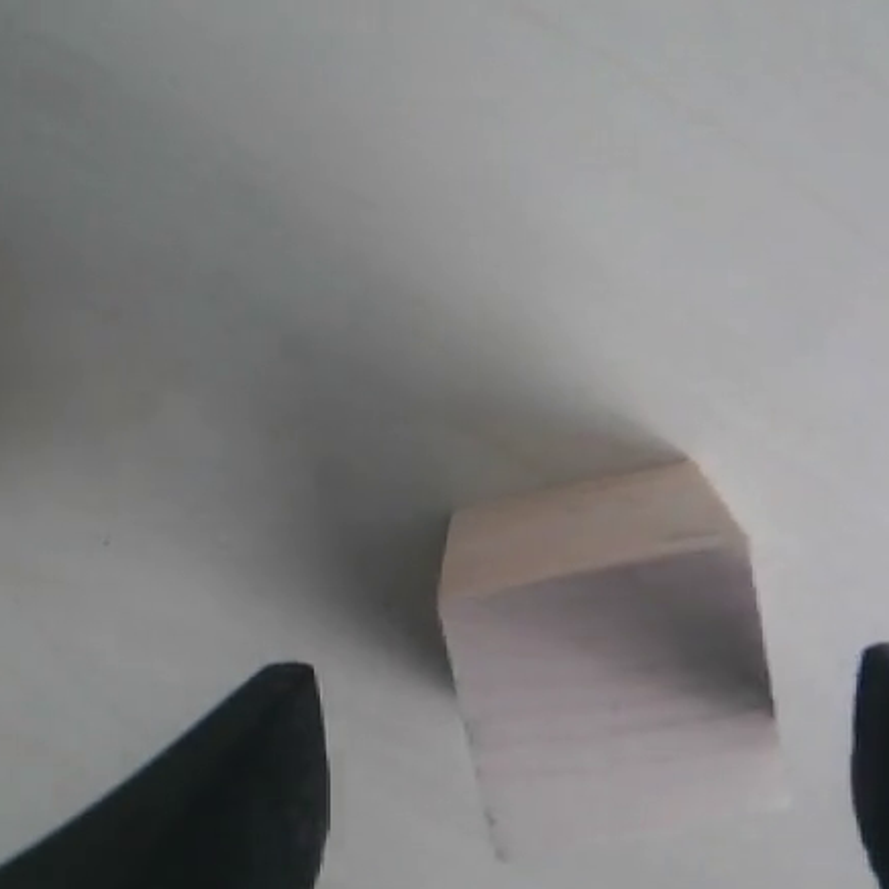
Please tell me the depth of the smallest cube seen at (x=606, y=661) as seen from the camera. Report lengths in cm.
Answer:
I'd estimate 12.6 cm.
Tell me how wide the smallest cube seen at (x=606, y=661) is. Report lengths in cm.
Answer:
Maybe 3.9 cm.
